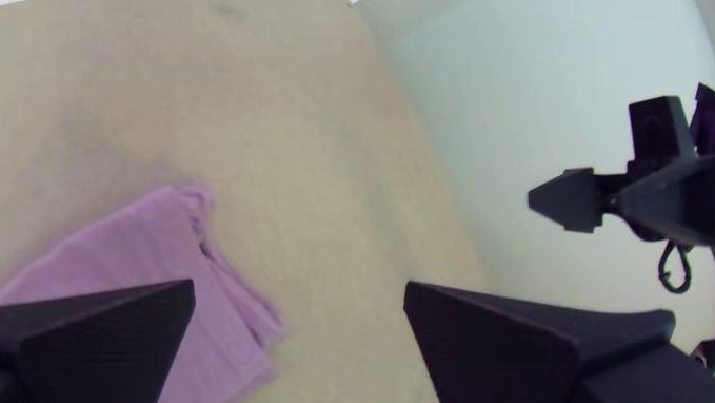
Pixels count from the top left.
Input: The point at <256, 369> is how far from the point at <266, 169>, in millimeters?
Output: ~170 mm
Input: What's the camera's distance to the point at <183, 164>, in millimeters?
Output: Its depth is about 247 mm.
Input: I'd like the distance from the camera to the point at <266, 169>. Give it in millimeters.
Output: Roughly 312 mm from the viewpoint.
